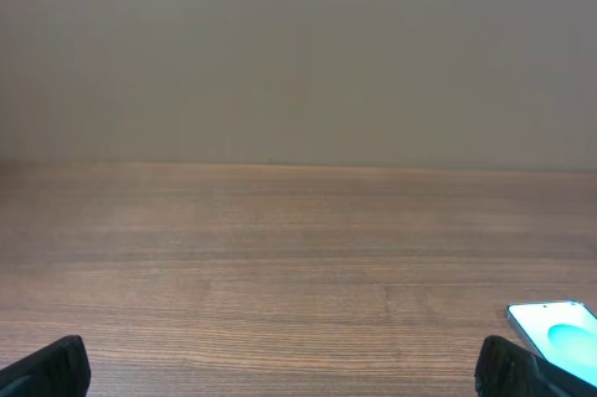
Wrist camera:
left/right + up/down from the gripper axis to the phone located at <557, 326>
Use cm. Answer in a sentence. It's 22.3 centimetres right and 15.5 centimetres down in the gripper's frame.
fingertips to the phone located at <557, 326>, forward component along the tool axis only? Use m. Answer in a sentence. Moving straight along its axis, the tool tip reaches the level of the phone located at <557, 326> after 0.184 metres.
